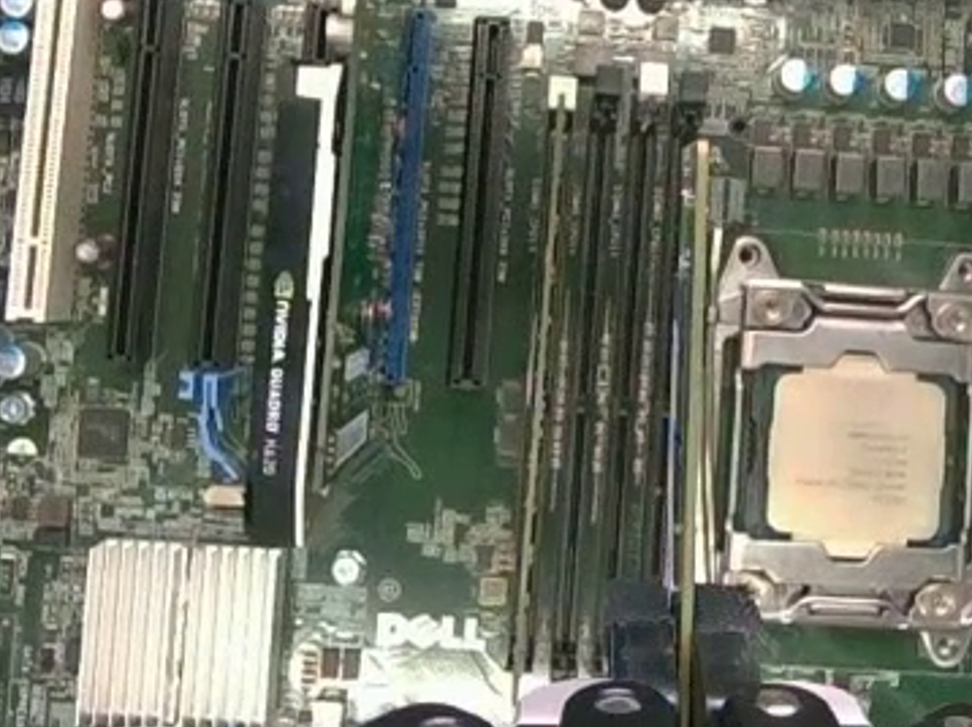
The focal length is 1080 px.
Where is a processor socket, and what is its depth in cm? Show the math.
Location: (859, 470)
Endpoints: (855, 625), (865, 286)
Size in the image = sqrt((865 - 855)**2 + (625 - 286)**2) = 339 px
Actual size ~ 8.3 cm
Depth = focal length * actual size / size in the image = 1080 * 8.3 / 339 = 26.4 cm
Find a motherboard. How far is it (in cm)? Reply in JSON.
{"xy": [821, 134], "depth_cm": 27.1}
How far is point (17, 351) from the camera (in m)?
0.251
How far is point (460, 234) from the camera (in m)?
0.262
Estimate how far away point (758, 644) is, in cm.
13.8
